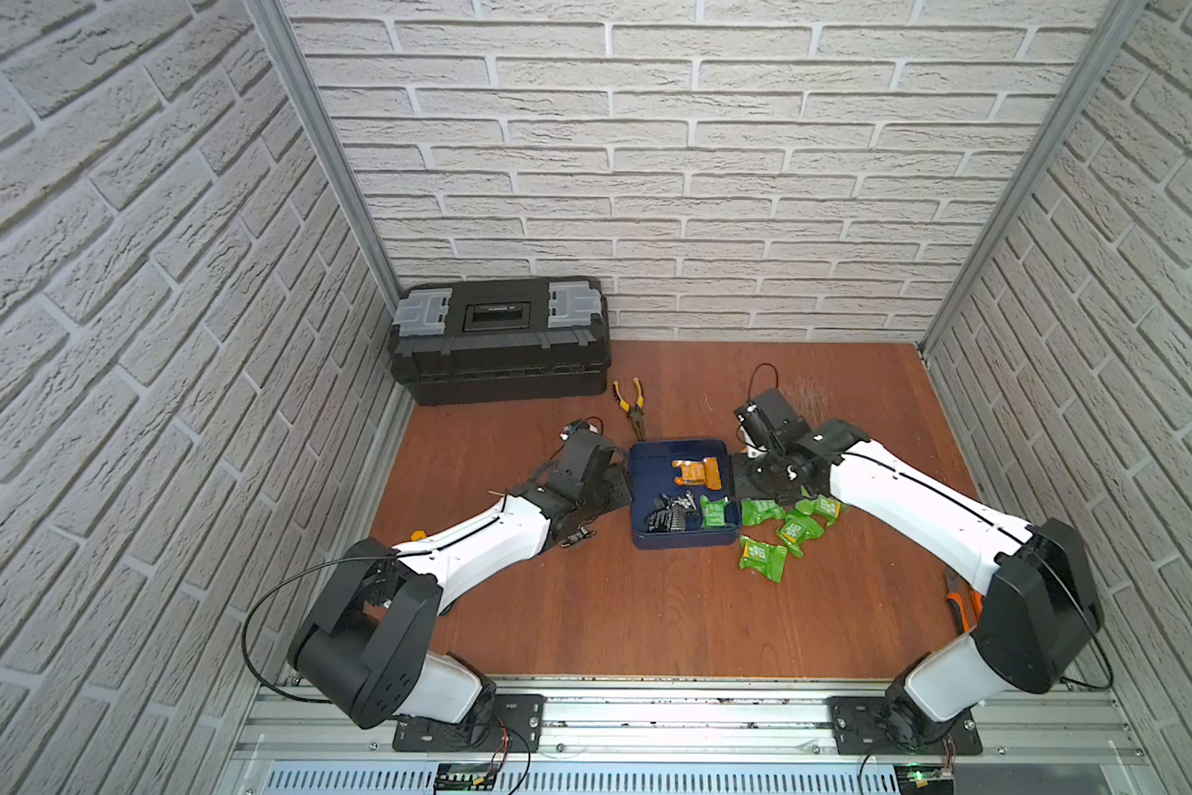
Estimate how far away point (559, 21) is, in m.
0.773
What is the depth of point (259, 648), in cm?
77.5
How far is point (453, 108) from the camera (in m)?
0.874
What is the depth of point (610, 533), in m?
0.940
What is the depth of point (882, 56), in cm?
81.3
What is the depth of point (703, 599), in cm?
87.2
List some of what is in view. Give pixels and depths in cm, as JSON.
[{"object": "green cookie packet front", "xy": [796, 529], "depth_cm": 92.7}, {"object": "yellow handled needle-nose pliers", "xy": [636, 411], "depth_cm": 110.3}, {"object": "black toolbox grey latches", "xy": [513, 338], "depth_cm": 99.9}, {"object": "aluminium base rail", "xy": [607, 761], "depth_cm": 73.3}, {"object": "small green cookie packet", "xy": [714, 512], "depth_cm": 94.2}]
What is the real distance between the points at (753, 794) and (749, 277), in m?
0.893
